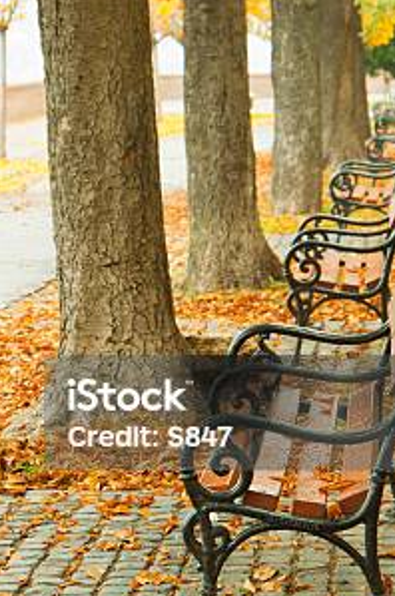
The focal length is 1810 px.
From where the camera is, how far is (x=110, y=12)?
883 centimetres

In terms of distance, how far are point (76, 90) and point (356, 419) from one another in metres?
2.57

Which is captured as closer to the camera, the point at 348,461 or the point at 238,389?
the point at 348,461

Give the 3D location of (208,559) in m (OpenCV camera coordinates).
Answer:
(0.04, 0.87, 6.10)

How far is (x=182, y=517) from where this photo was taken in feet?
25.3

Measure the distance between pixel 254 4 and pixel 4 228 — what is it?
18.2m

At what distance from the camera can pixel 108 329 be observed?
29.9ft

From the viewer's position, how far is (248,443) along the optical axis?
6.81 metres

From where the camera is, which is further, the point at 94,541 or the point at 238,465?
the point at 94,541

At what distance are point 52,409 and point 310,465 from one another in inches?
110

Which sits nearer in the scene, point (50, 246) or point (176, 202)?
point (50, 246)

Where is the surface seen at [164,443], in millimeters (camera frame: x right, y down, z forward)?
(-159, 702, 8771)

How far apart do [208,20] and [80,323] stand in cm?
495

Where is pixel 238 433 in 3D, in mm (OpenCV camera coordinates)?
(160, 532, 7145)

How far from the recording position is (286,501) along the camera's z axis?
7.68 meters

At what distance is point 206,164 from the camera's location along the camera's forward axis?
13.9 meters

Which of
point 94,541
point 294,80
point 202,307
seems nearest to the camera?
point 94,541

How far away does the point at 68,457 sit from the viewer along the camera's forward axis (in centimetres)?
874

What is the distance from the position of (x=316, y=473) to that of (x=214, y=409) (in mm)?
414

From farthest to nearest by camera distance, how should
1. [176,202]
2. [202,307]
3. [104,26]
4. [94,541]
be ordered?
[176,202] → [202,307] → [104,26] → [94,541]

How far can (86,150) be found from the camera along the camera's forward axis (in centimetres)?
893

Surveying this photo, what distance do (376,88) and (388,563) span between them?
6700 cm

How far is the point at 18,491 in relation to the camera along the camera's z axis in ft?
27.3
